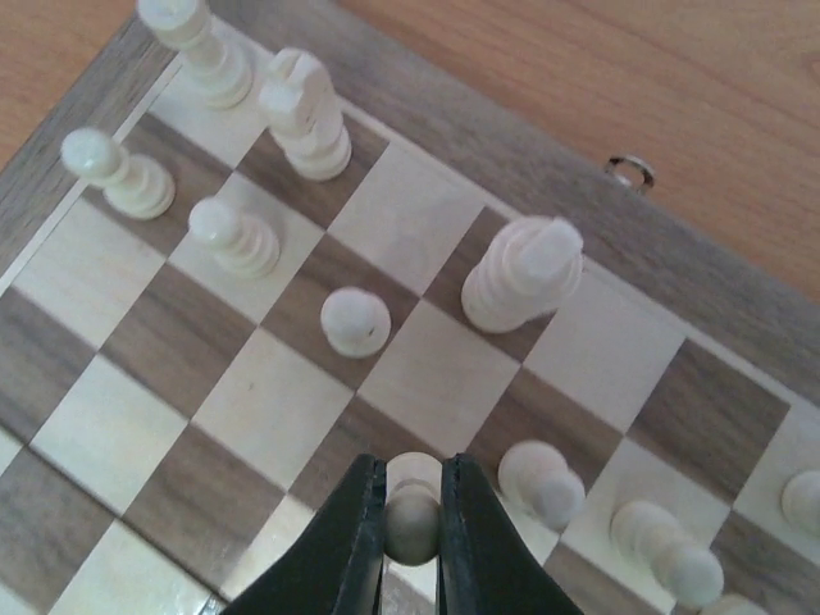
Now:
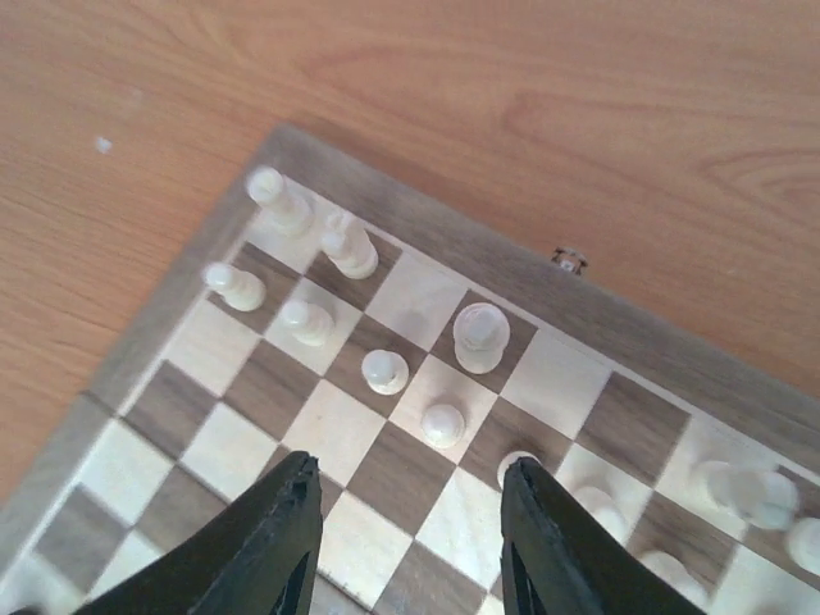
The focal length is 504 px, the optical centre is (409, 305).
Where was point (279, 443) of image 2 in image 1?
[190, 422]
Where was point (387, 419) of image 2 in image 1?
[355, 393]
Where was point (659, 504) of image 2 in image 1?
[737, 528]
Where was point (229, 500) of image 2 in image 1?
[110, 504]
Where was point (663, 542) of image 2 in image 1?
[739, 581]
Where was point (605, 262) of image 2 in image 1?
[664, 185]
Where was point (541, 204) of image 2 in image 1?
[582, 98]
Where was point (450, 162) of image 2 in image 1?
[458, 27]
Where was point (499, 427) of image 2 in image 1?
[519, 410]
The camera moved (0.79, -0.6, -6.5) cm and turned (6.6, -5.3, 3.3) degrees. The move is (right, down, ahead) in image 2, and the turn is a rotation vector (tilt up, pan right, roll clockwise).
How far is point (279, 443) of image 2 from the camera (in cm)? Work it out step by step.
Same point in image 1: (190, 422)
Lens distortion: small
Without the rotation = (190, 422) rotated by (-6.6, 5.3, -3.3) degrees = (246, 491)
Disparity in y = 491 − 443 = 48 px
Pixels from centre = 491 − 305 = 186 px
Depth = (focal length × move down − pixels from centre × move ahead) ÷ disparity = (504 × (-0.6) − 186 × (-6.5)) ÷ 48 = (-302.4 − (-1209)) ÷ 48 = 906.6 ÷ 48 = 18.9 cm
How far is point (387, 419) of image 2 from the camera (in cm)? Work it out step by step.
Same point in image 1: (355, 393)
Lens distortion: small
Without the rotation = (355, 393) rotated by (-6.6, 5.3, -3.3) degrees = (408, 455)
Disparity in y = 455 − 419 = 36 px
Pixels from centre = 455 − 305 = 150 px
Depth = (focal length × move down − pixels from centre × move ahead) ÷ disparity = (504 × (-0.6) − 150 × (-6.5)) ÷ 36 = (-302.4 − (-975)) ÷ 36 = 672.6 ÷ 36 = 18.7 cm
